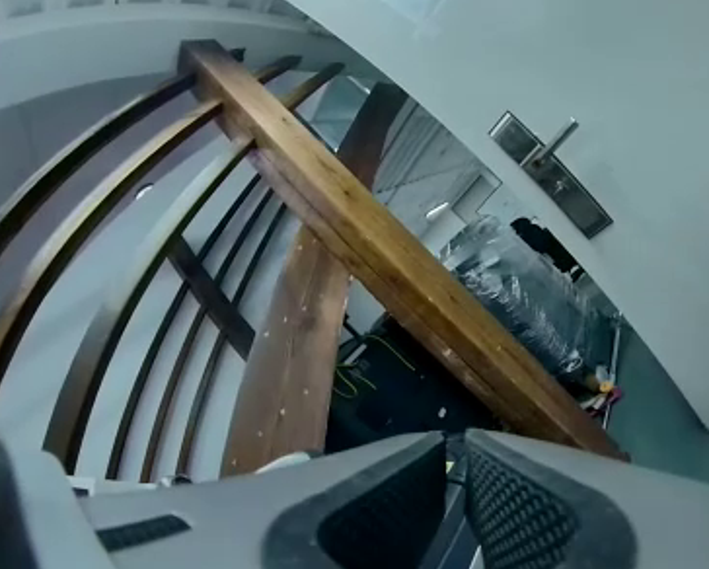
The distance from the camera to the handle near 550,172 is 511 mm.
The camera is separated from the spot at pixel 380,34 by 625 mm.
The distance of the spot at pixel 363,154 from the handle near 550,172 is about 986 mm.
